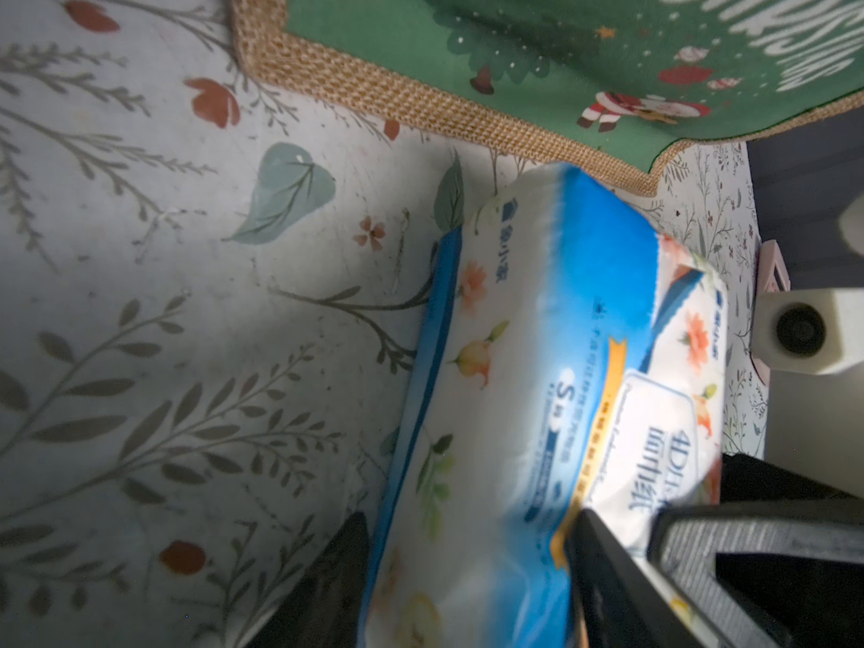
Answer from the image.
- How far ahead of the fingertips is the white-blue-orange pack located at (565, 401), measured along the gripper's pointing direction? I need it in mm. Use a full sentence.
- The remaining forward travel before the fingers are even with the white-blue-orange pack located at (565, 401) is 5 millimetres.
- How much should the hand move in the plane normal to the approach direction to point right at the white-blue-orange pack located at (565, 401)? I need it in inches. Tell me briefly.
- Move the gripper 0.9 inches right and 1.4 inches up.
